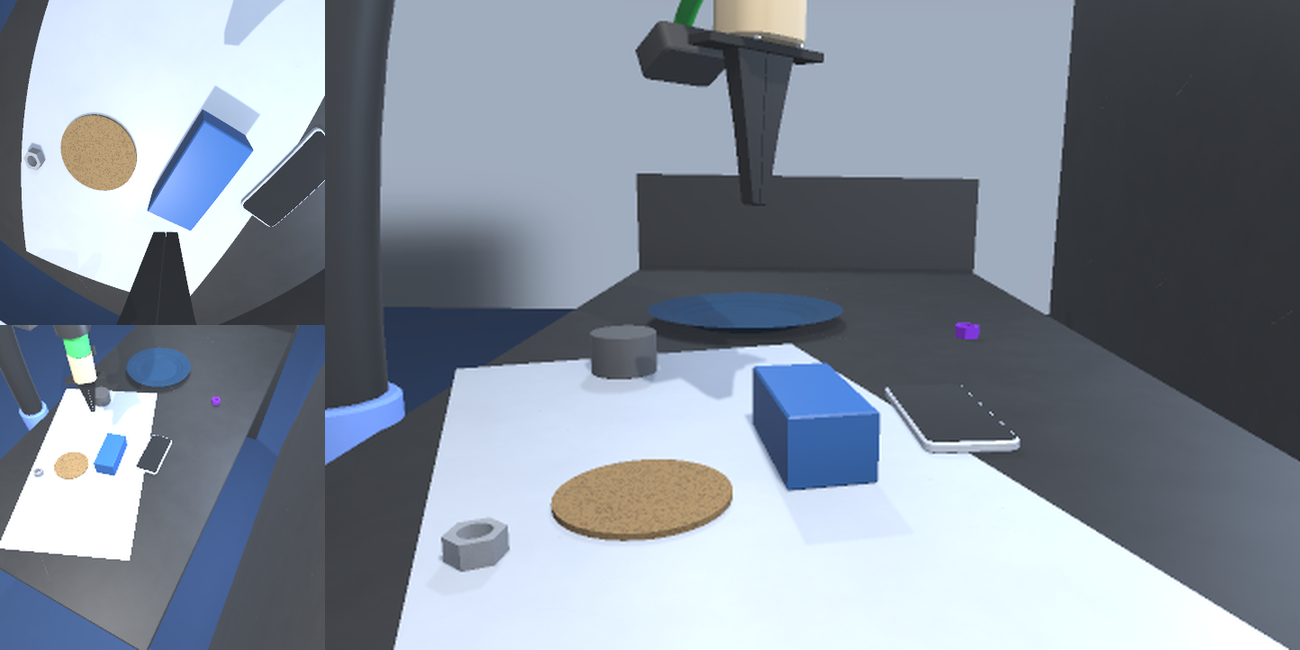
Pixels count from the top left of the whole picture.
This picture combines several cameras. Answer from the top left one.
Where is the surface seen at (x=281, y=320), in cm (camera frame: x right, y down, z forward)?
(31.0, 42.4, 48.8)

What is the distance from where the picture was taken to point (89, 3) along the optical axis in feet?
0.70

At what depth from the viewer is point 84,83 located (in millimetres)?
255

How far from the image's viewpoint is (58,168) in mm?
310

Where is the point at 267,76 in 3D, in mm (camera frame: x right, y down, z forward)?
(110, -93, 226)

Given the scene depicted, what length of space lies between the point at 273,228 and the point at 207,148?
18.4 centimetres

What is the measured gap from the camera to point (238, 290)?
38.7cm

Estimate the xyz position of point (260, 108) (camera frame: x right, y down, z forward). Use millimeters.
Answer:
(106, -60, 243)

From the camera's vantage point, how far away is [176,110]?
0.843 ft

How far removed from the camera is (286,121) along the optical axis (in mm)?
245

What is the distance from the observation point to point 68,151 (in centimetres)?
29.2

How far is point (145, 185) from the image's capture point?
304mm

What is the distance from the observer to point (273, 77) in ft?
0.74
